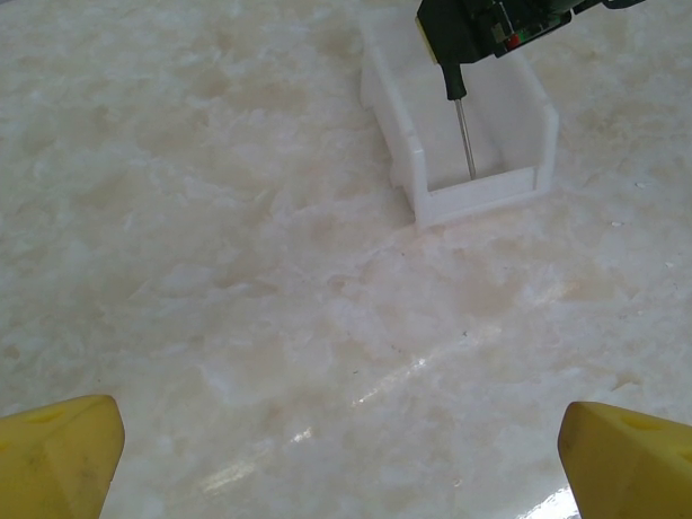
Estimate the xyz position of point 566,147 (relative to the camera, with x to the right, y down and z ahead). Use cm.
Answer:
(21.2, -10.8, 42.7)

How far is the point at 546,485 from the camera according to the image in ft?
1.072

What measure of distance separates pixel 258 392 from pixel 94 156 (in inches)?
10.56

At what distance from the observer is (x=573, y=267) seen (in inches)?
15.17

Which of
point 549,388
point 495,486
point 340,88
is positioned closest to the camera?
point 495,486

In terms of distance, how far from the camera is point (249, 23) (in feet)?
1.533

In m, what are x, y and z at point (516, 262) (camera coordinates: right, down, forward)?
(0.148, 0.002, 0.386)

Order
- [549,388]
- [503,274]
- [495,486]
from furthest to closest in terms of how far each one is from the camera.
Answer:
[503,274] > [549,388] > [495,486]

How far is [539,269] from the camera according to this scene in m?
0.384

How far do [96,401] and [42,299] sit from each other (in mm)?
342

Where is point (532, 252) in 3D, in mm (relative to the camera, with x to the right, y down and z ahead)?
(163, -6, 389)

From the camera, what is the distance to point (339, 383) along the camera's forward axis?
346 millimetres

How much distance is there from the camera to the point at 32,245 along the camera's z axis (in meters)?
0.376

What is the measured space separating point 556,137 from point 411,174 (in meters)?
0.121

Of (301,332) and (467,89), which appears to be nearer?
(301,332)

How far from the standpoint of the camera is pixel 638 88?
1.490ft

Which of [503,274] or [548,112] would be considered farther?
[503,274]

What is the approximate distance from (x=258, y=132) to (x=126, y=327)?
211 mm

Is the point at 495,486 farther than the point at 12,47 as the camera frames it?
No

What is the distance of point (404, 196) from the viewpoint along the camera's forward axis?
1.322 ft

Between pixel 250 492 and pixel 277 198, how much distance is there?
0.238m

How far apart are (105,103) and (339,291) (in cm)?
29.8

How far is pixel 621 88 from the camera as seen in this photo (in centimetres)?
45.3
